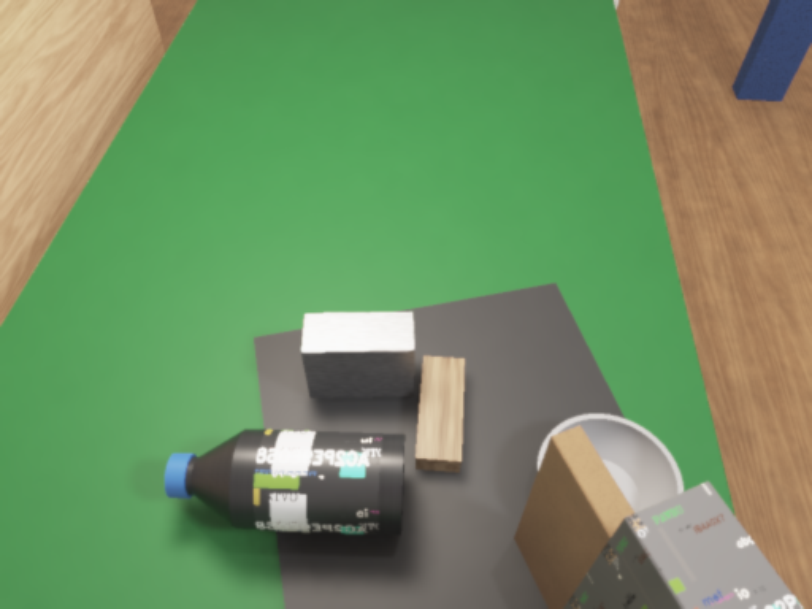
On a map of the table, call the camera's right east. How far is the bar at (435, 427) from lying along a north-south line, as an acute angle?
Around 4°

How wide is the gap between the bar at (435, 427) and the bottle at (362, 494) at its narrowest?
Around 8 mm

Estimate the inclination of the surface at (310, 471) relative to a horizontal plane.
Around 15°

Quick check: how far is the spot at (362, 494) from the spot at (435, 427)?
Around 96 mm

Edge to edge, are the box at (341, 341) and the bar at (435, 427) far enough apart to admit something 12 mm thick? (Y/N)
N

